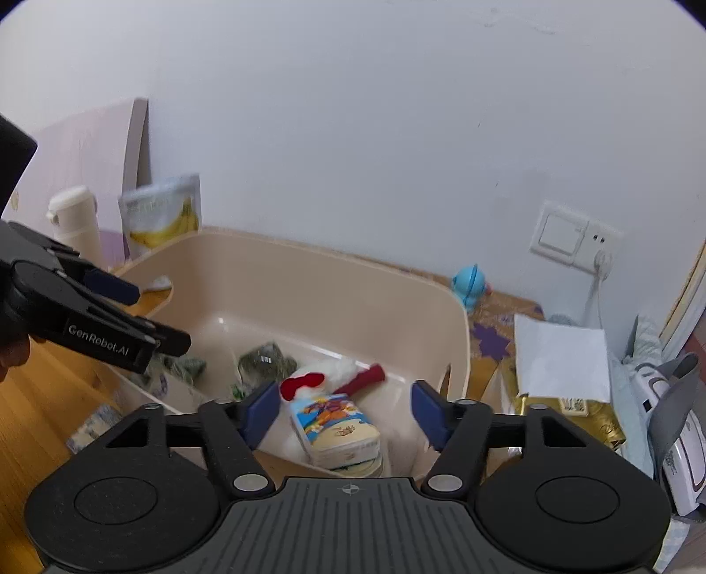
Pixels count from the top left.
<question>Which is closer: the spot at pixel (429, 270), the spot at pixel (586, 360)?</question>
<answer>The spot at pixel (586, 360) is the nearer one.</answer>
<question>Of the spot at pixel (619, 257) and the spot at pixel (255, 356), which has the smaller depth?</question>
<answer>Closer: the spot at pixel (255, 356)</answer>
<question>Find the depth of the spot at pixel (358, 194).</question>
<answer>Around 52.5 centimetres.</answer>
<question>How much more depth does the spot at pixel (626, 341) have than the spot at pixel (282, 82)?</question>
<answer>About 7.1 centimetres.</answer>
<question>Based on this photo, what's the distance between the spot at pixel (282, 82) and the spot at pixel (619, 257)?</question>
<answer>I'd say 65.9 centimetres.</answer>
